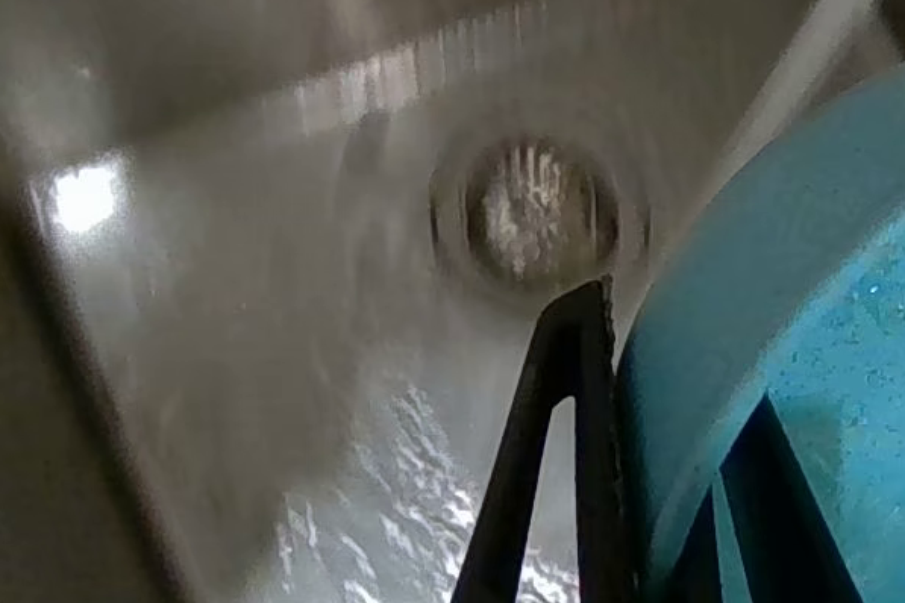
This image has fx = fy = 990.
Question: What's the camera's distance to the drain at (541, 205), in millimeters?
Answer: The depth is 529 mm.

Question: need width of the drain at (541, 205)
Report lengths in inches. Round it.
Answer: The drain at (541, 205): about 3 in.

